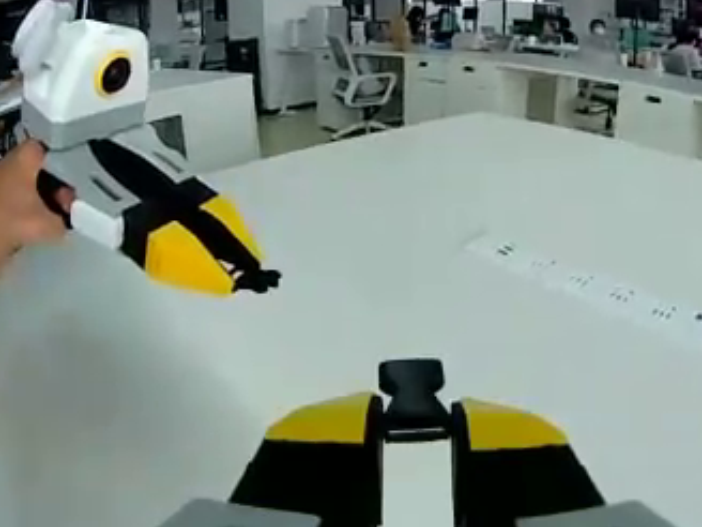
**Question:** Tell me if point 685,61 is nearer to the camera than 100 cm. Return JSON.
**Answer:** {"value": false}

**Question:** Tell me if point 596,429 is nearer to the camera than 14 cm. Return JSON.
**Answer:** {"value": false}

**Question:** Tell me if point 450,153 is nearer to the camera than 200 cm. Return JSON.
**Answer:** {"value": true}

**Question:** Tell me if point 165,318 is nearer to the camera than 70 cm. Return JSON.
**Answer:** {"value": true}

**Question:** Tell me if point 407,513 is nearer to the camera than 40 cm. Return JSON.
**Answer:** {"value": true}

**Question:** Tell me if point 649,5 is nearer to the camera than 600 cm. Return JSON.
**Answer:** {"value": true}

